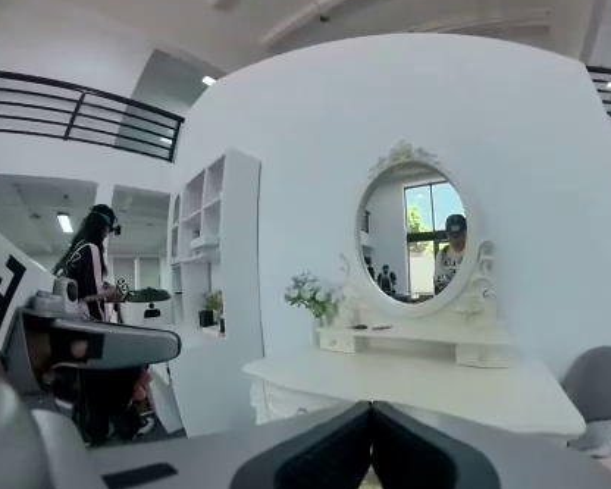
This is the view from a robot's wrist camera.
Estimate the distance from the camera to point (254, 332). Measure in cm.
=> Roughly 136.9 cm
Where along the depth axis is point (310, 253), counting from the camera (cm)?
=> Roughly 113.2 cm
Using depth, how far is point (488, 360) from point (210, 354) (cm)?
=> Roughly 132.9 cm
Depth order question: does point (488, 360) come after point (210, 354) going away from the camera?
=> No
What's the distance from my viewpoint to point (175, 379) (cm)?
=> Roughly 99.7 cm
What's the z-distance of point (535, 357) from the camera (cm)?
=> Roughly 41.2 cm
Where along the depth axis is point (243, 135), counting from the camera (cm)?
=> Roughly 178.4 cm
